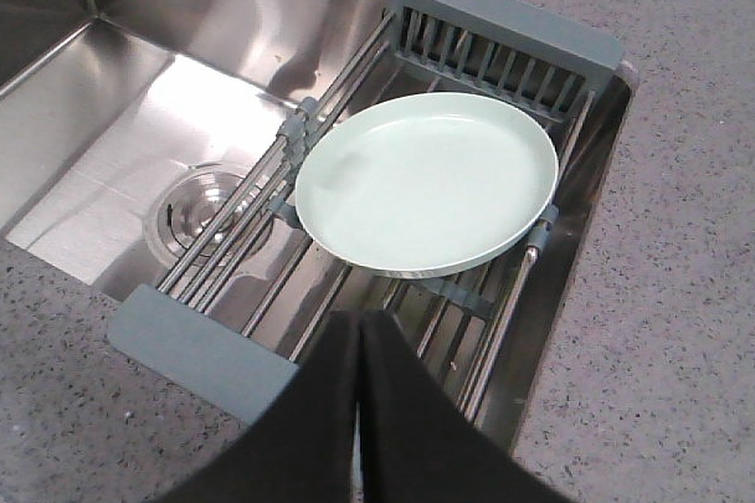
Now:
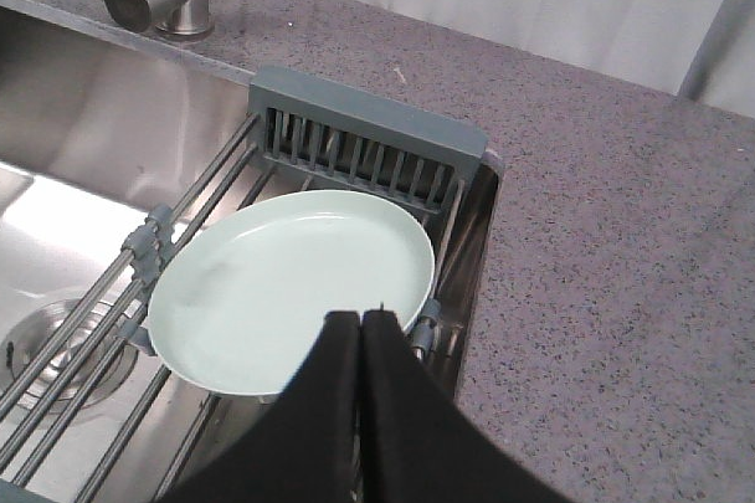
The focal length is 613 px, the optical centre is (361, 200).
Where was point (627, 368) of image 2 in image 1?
[736, 286]
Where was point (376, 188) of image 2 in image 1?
[502, 93]
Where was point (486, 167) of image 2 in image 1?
[619, 79]
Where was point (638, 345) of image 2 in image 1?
[751, 267]
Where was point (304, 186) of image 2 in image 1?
[432, 87]
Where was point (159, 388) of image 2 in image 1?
[301, 255]
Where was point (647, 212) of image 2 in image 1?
out of view
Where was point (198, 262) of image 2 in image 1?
[334, 151]
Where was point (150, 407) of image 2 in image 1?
[293, 271]
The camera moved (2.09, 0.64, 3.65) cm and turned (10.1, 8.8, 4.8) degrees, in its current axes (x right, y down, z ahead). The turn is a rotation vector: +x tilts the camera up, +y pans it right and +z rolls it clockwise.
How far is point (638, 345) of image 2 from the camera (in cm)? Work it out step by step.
Match in image 1: (751, 267)
Lens distortion: small
Without the rotation = (751, 267) rotated by (-10.1, -8.8, -4.8) degrees = (647, 342)
Disparity in x = 647 − 638 = 9 px, too small to triangulate
Depth by eye ≈ 36.0 cm
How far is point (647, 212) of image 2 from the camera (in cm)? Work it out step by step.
Match in image 1: out of view, so can't triangulate
Depth by eye ≈ 45.2 cm
